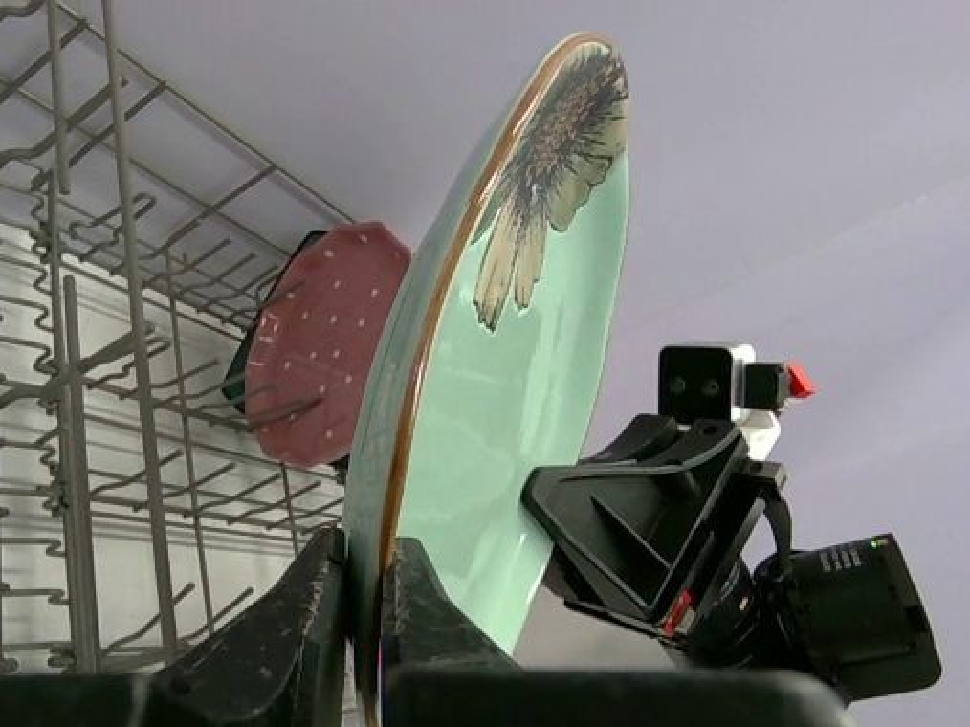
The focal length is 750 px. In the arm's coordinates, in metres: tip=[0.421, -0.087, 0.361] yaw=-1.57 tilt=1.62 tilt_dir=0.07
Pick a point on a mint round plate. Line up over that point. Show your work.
Mint round plate: pixel (483, 383)
Where the gripper would land: left of the picture
Offset right in the picture ≈ 0.033 m
Offset up in the picture ≈ 0.075 m
Picture right, in the arm's axes = (cos(yaw), sin(yaw)) = (cos(-1.57), sin(-1.57)) = (0.001, -1.000)
Picture up, in the arm's axes = (-sin(yaw), cos(yaw)) = (1.000, 0.001)
Move = offset right × picture right + offset up × picture up = 0.033 × (0.001, -1.000) + 0.075 × (1.000, 0.001) = (0.075, -0.033) m
Goal = tip + move = (0.421, -0.087) + (0.075, -0.033) = (0.496, -0.120) m
Distance to move = √(0.075² + (-0.033)²) = 0.082 m
Already lined up (within 0.02 m)? 0.082 ≥ 0.02, so no
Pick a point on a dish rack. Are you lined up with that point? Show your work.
Dish rack: pixel (83, 507)
Where the gripper would land: left of the picture
Offset right in the picture ≈ 0.007 m
Offset up in the picture ≈ 0.085 m
Picture right, in the arm's axes = (cos(yaw), sin(yaw)) = (cos(-1.57), sin(-1.57)) = (0.001, -1.000)
Picture up, in the arm's axes = (-sin(yaw), cos(yaw)) = (1.000, 0.001)
Move = offset right × picture right + offset up × picture up = 0.007 × (0.001, -1.000) + 0.085 × (1.000, 0.001) = (0.085, -0.007) m
Goal = tip + move = (0.421, -0.087) + (0.085, -0.007) = (0.506, -0.094) m
Distance to move = √(0.085² + (-0.007)²) = 0.085 m
Lined up (within 0.02 m)? 0.085 ≥ 0.02, so no
